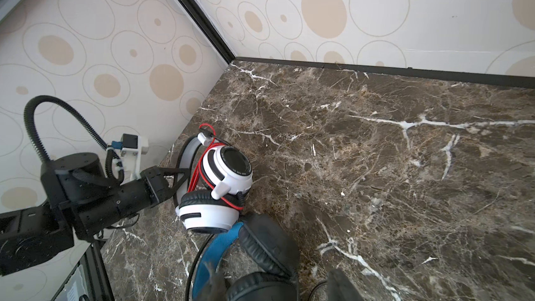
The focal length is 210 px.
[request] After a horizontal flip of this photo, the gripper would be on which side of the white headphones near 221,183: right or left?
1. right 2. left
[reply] 2.
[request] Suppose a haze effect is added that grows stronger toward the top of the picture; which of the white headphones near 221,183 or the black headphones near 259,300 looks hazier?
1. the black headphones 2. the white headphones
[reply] 2.
